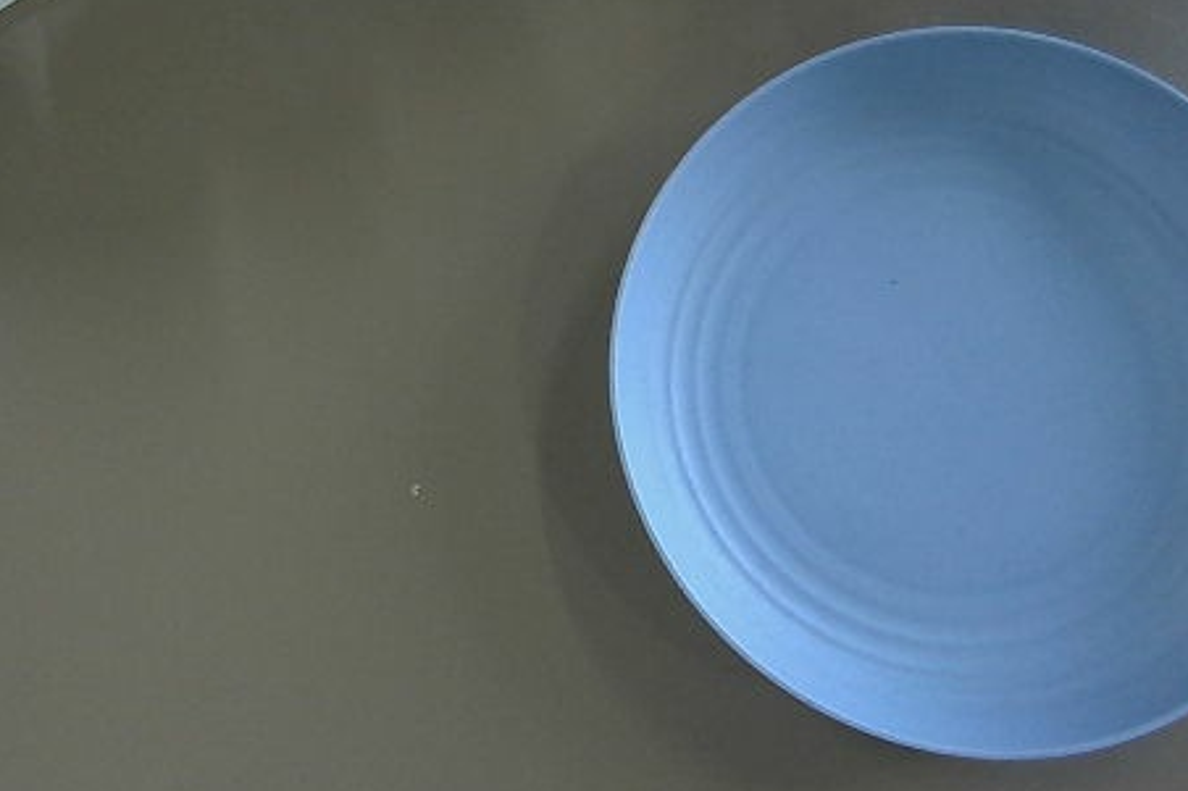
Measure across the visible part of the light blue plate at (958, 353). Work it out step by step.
Actual span: about 22.6 cm
Edge pixels: (955, 30), (955, 752)
Apparent span = 752 - 30 = 722 px
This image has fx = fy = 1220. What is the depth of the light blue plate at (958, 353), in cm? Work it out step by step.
Distance = focal length * actual span / apparent span = 1220 * 22.6 / 722 = 38.2 cm
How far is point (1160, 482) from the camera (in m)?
0.388
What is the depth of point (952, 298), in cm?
40.3
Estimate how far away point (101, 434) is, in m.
0.411
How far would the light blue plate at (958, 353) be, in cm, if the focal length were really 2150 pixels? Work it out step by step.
Distance = focal length * actual span / apparent span = 2150 * 22.6 / 722 = 67.3 cm
